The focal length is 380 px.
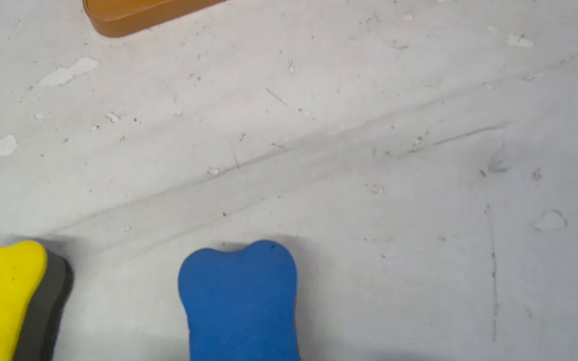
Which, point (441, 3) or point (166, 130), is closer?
point (166, 130)

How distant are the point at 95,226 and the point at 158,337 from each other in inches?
2.02

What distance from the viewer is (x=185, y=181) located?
153mm

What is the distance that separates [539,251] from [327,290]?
0.229 feet

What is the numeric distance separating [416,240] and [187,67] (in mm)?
122

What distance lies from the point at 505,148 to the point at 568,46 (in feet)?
0.17

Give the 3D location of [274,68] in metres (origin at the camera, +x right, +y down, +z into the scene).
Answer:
(-0.008, -0.047, 0.177)

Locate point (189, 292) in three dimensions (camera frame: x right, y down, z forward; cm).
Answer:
(-3.2, 3.3, 11.5)

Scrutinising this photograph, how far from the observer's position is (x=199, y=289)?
11.5 cm

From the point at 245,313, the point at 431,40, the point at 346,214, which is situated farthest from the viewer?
the point at 431,40

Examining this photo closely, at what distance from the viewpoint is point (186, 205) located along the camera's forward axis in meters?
0.15

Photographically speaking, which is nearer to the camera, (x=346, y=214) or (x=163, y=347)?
(x=163, y=347)

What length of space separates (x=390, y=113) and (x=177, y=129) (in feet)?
0.29

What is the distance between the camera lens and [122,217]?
5.76 inches

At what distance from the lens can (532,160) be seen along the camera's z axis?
158mm

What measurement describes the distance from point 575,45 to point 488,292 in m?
0.11

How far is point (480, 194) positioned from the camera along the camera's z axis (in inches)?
5.98

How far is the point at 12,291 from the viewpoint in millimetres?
113

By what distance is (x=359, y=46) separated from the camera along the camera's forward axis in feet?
0.59

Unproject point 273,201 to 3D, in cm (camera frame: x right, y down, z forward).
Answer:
(-0.7, 0.8, 15.0)

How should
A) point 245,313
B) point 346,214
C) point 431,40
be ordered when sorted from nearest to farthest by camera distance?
point 245,313 < point 346,214 < point 431,40

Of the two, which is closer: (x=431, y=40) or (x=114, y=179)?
(x=114, y=179)

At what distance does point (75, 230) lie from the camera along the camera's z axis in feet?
0.47
